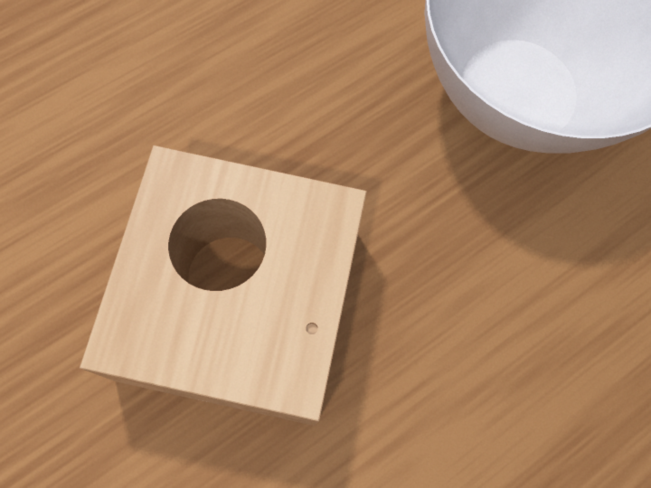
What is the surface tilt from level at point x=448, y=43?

57 deg

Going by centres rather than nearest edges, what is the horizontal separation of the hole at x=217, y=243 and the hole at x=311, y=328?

6.6cm

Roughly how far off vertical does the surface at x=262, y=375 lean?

90 deg

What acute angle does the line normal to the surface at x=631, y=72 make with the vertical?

59 deg

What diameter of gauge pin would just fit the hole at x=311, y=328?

0.6cm

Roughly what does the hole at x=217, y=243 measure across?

5.1cm

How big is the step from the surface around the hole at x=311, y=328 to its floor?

0.3cm

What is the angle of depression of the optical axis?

72 deg

